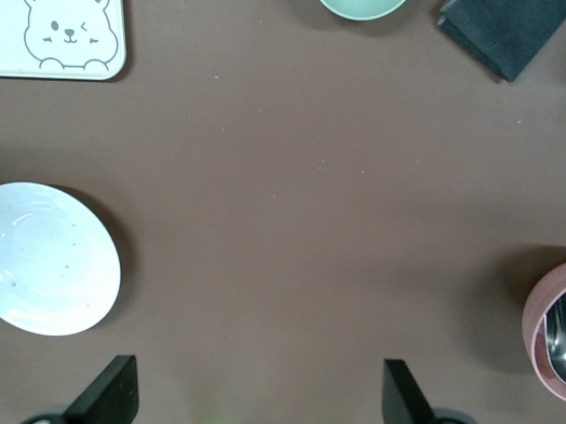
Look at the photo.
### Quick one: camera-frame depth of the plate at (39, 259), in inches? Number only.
23.4

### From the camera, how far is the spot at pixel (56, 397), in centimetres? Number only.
67.0

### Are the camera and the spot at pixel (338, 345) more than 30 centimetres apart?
yes

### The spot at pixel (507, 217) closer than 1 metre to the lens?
yes

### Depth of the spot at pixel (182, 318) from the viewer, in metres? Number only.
0.609

